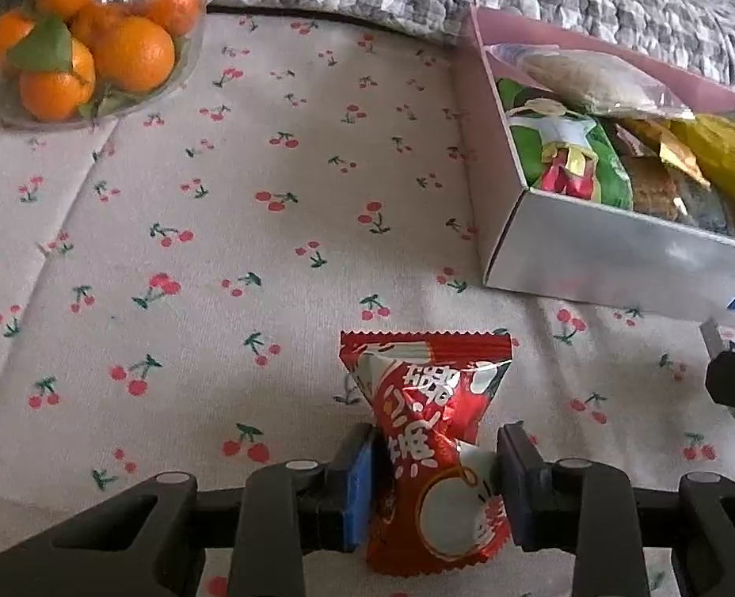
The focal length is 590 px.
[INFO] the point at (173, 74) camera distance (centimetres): 27.4
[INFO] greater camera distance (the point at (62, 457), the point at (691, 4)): point at (691, 4)
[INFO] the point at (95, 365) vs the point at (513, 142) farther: point at (513, 142)
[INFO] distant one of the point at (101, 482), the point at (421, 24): point at (421, 24)
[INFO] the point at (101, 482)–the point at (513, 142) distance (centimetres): 17.5
